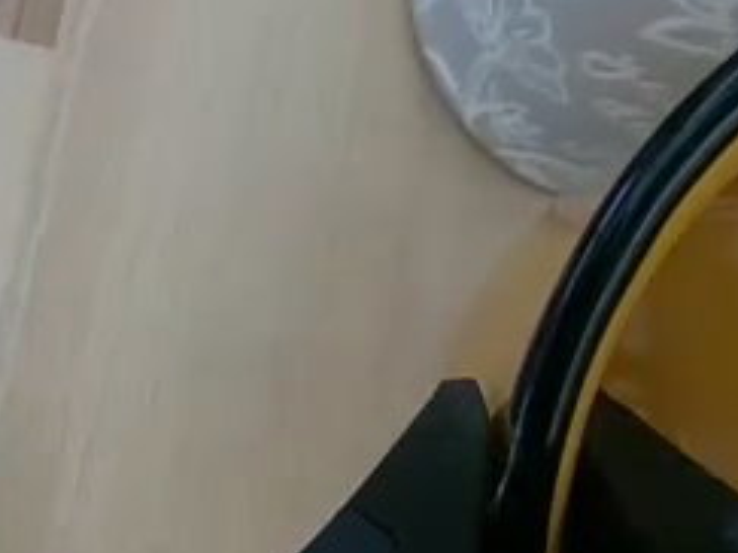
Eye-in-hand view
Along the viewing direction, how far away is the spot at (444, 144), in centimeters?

20.9 cm

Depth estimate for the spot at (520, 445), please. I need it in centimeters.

8.3 cm

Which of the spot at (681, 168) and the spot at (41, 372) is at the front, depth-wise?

The spot at (681, 168)

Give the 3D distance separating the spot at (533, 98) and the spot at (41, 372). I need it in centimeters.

9.7 cm

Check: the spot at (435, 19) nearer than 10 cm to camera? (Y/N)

N

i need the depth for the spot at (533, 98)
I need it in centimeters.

17.7 cm

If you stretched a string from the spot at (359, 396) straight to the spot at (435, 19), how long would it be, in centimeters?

7.6 cm

